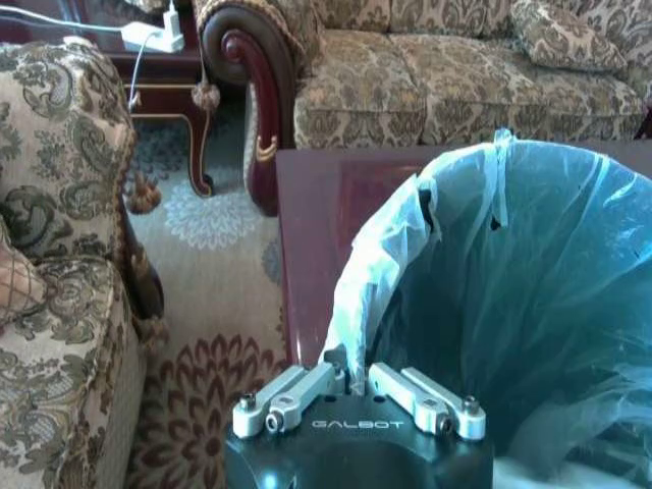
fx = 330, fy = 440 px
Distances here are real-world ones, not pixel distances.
The vector from pixel (241, 259) to pixel (506, 41) has a length of 1.62 m.
In camera coordinates, pixel (608, 45) has a depth of 1.52 m.
Of pixel (107, 328) and pixel (241, 259), the one with the larger depth is pixel (241, 259).
The distance between the lens and pixel (186, 239) is 1.34 m.
Straight-line distance, pixel (529, 22) to pixel (608, 45): 0.35 m.
